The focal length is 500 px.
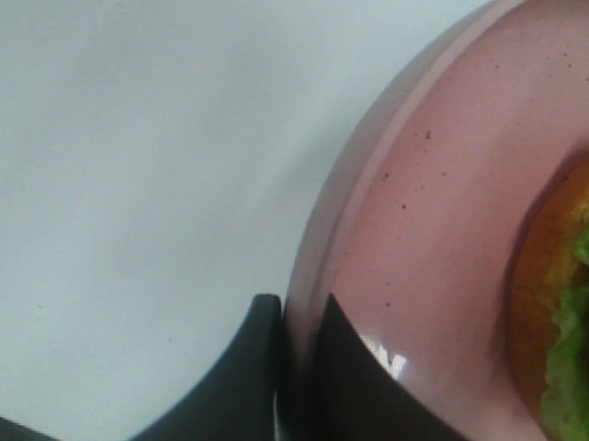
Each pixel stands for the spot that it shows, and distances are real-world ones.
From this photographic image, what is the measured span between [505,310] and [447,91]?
0.067m

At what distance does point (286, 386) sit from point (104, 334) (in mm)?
180

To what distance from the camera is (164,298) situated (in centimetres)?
26.7

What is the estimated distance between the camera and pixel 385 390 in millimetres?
80

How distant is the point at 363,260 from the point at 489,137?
0.049 meters

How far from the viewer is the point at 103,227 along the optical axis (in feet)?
0.821

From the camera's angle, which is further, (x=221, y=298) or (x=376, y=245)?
(x=221, y=298)

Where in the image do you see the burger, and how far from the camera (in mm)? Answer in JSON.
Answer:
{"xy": [565, 310], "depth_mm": 133}

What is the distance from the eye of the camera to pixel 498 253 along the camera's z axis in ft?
0.481

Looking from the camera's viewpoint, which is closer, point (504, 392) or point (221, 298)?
point (504, 392)

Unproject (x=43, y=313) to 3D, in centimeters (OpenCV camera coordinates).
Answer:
(-11.8, 4.4, 24.2)

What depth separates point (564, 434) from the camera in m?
0.134

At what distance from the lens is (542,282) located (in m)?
0.139

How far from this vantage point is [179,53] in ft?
0.852

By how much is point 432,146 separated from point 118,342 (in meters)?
0.196

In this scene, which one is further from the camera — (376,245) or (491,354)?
(491,354)

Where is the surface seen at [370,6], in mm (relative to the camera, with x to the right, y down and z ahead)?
(47, -133, 310)

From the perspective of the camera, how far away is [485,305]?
0.148 m
